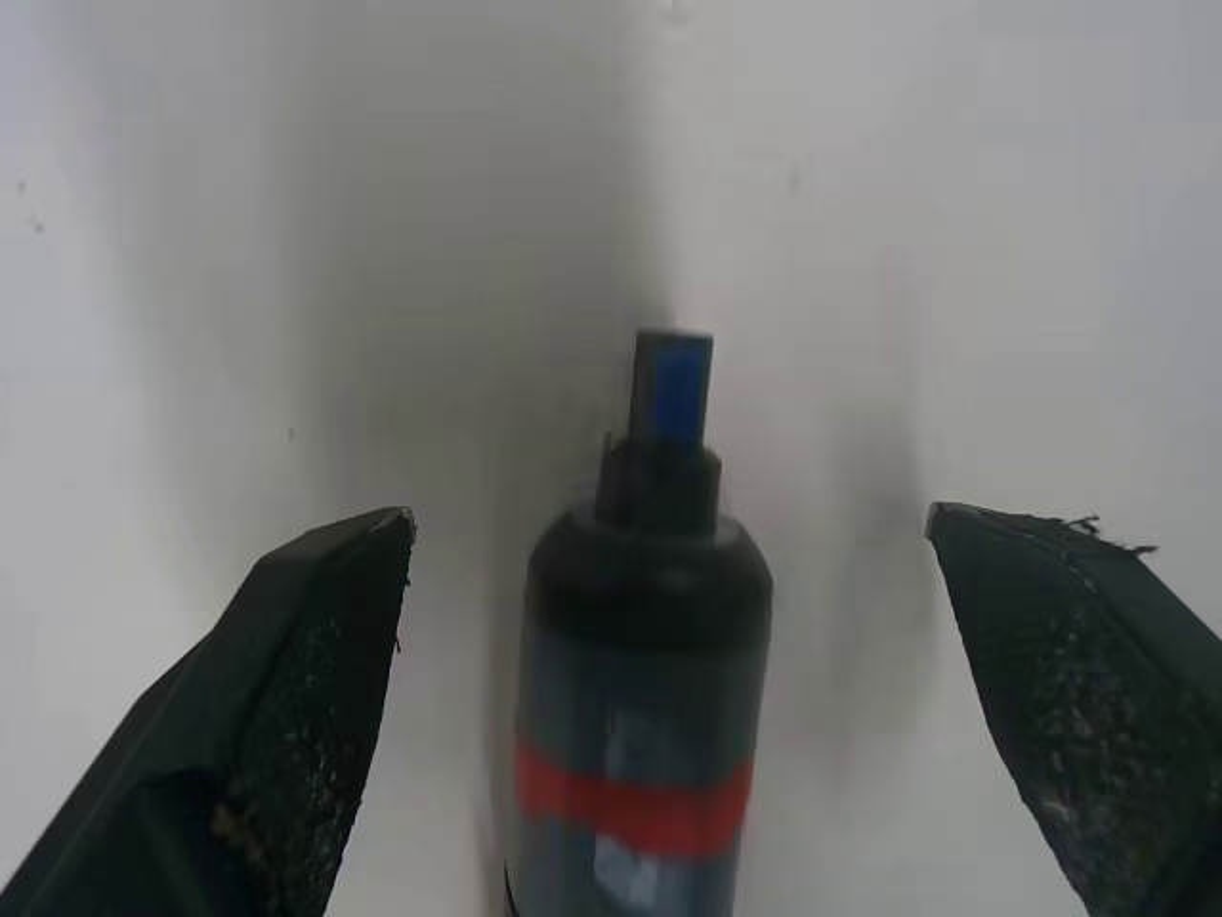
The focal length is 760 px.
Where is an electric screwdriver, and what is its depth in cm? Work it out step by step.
Location: (642, 747)
Opposite edges: (522, 618), (769, 635)
Span in the image = sqrt((769 - 522)**2 + (635 - 618)**2) = 248 px
Real span ~ 3.1 cm
Distance from the camera = focal length * real span / span in the image = 760 * 3.1 / 248 = 9.5 cm
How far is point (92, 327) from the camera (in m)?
0.106
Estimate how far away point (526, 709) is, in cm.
9.7
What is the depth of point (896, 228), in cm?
10.1
